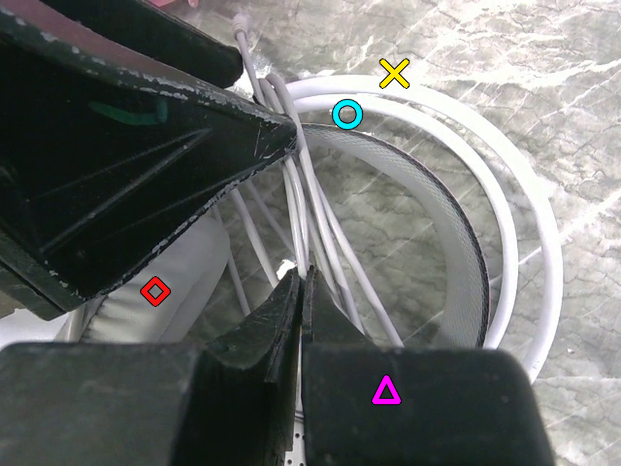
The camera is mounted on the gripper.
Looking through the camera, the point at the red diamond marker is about 4.9in away.
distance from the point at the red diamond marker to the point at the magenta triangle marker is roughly 4.4in
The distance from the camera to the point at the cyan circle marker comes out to 7.5in.
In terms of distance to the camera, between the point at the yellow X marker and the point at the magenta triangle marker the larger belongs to the point at the yellow X marker.
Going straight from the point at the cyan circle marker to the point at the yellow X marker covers 1.2in.
